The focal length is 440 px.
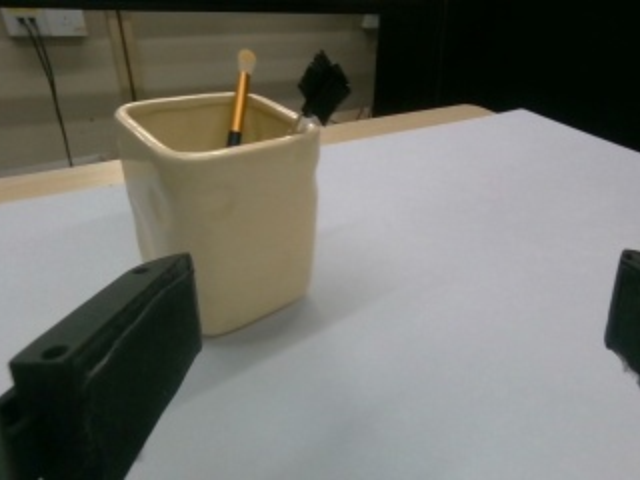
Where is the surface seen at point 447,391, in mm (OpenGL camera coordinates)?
(67, -80, -223)

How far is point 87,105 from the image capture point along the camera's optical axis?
1.313 metres

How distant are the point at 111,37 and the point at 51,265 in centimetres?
120.3

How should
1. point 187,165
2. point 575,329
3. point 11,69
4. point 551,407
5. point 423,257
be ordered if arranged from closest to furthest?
point 187,165 < point 551,407 < point 575,329 < point 423,257 < point 11,69

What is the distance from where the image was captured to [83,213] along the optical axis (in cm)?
34.8

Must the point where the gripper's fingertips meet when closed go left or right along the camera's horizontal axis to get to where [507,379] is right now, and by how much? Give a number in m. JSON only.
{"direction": "right", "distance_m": 0.083}

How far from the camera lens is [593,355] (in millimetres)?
246

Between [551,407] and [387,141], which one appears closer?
[551,407]

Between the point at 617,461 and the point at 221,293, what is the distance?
209 mm

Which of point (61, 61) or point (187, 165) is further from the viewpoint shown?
point (61, 61)

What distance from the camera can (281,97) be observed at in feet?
5.573

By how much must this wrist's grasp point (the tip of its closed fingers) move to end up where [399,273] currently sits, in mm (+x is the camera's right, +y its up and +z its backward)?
(36, -16, -193)

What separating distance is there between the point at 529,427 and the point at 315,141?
178mm

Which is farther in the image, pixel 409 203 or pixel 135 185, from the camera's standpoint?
pixel 409 203

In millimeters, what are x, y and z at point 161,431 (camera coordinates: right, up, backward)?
(-71, -86, -202)

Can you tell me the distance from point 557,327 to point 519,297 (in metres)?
0.032

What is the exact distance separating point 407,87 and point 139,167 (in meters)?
1.420

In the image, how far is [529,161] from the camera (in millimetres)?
490

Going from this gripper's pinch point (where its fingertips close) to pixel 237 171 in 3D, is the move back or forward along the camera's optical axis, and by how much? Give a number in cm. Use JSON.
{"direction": "forward", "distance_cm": 8.3}

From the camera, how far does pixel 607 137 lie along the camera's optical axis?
102.2cm

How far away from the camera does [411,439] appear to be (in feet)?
0.657

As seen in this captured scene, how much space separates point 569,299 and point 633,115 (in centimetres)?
93.4

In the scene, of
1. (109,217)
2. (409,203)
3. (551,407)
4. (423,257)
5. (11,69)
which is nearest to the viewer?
(551,407)

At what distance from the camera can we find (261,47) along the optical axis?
1.548 m

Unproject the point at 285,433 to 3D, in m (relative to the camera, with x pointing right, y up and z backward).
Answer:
(-0.016, -0.089, -0.202)

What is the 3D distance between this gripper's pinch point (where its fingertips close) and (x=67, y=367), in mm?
76

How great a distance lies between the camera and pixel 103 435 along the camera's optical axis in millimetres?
63
